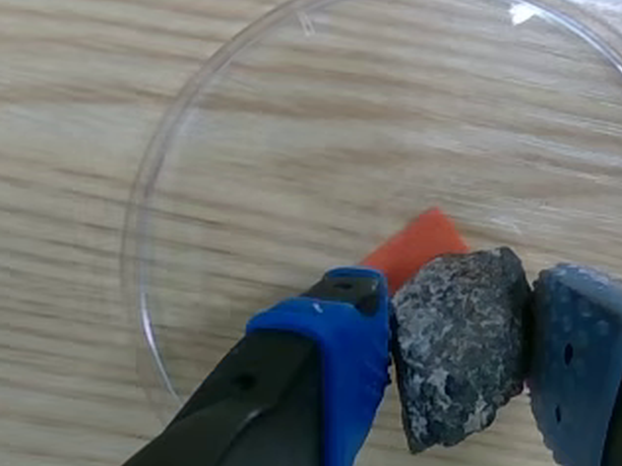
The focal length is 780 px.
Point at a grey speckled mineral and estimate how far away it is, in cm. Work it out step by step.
Position in the image: (461, 349)
Edges: (394, 358), (527, 340)
Apparent span = sqrt((527 - 394)^2 + (358 - 340)^2) = 134 px
Physical span ≈ 2.5 cm
Distance = focal length * physical span / apparent span = 780 * 2.5 / 134 = 14.6 cm
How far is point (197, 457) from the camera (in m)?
0.086
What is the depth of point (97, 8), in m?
0.115
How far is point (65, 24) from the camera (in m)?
0.115
